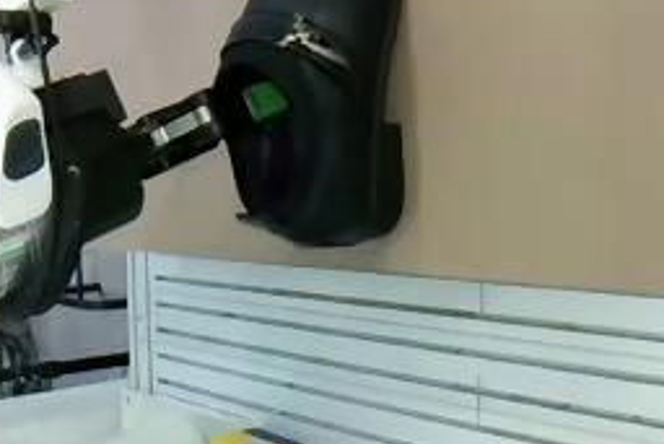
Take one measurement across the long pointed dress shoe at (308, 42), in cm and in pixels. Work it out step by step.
Real span ~ 9.9 cm
Endpoints: (228, 44), (392, 41)
Apparent span = sqrt((392 - 228)**2 + (44 - 41)**2) = 164 px
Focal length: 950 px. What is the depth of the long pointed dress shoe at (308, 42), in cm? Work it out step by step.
Distance = focal length * real span / apparent span = 950 * 9.9 / 164 = 57.3 cm
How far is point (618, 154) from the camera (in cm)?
47.9
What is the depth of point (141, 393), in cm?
112.3
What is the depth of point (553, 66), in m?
0.502
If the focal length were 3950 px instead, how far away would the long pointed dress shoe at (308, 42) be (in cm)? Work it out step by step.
Distance = focal length * real span / apparent span = 3950 * 9.9 / 164 = 238.4 cm
